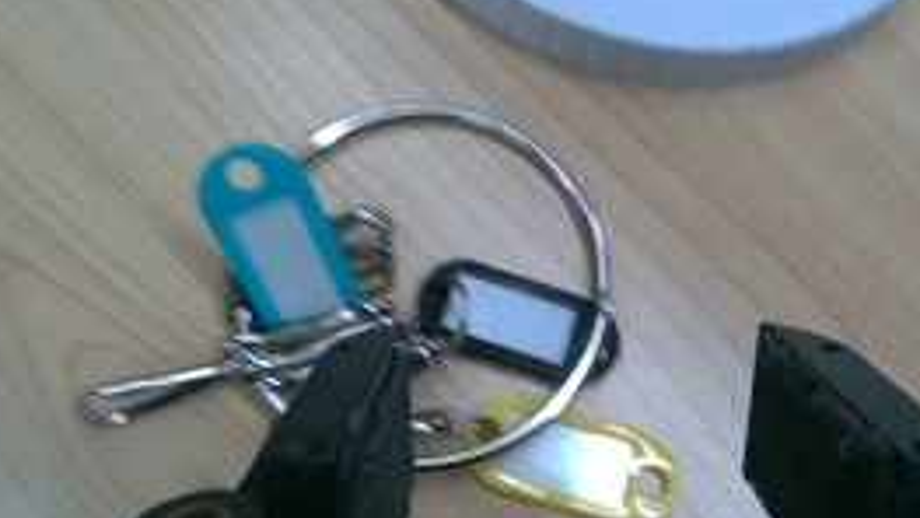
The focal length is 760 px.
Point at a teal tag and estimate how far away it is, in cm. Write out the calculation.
Pixel: (274, 243)
Opposite edges: (227, 257), (324, 211)
Size in the image = sqrt((324 - 227)**2 + (257 - 211)**2) = 107 px
Physical size ~ 2.2 cm
Distance from the camera = focal length * physical size / size in the image = 760 * 2.2 / 107 = 15.6 cm
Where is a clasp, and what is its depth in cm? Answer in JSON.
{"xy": [152, 393], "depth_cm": 16.6}
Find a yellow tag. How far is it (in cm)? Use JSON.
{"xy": [582, 467], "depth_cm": 16.8}
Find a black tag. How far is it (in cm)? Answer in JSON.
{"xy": [522, 320], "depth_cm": 17.5}
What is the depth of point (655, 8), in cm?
18.8
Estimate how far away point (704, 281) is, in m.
0.186
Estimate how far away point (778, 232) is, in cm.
19.1
